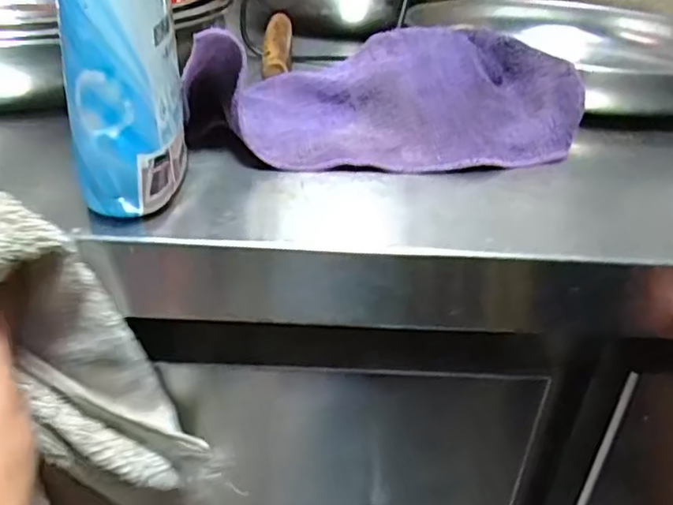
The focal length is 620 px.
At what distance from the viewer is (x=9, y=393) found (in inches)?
9.08

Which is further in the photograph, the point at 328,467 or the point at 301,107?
the point at 328,467

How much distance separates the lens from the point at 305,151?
32.2 centimetres

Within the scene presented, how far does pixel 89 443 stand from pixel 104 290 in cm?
6.8

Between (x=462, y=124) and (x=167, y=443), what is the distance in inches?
8.64

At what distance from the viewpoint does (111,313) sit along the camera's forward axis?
26.2 centimetres

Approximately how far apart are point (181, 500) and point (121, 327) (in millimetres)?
132

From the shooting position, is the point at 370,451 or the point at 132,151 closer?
the point at 132,151

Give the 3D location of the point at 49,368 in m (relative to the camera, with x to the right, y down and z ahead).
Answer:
(-0.122, 0.049, 0.265)

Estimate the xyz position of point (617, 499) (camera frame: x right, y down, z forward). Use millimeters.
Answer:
(291, 256, 647)

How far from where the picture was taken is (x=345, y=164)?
31.4 centimetres

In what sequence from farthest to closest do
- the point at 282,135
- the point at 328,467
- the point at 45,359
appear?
the point at 328,467 > the point at 282,135 > the point at 45,359

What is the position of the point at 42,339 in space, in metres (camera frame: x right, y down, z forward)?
(-0.124, 0.037, 0.262)

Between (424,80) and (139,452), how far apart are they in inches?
9.45

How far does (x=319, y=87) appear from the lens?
1.240 feet

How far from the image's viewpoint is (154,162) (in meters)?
0.251

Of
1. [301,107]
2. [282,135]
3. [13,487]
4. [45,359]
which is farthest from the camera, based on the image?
[301,107]

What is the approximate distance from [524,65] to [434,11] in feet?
0.643

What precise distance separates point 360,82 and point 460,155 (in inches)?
3.02

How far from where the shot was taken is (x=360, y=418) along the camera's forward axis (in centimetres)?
56.7

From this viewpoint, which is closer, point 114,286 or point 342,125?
point 114,286

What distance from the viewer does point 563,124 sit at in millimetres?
355

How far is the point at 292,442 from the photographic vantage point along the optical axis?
58.6 centimetres
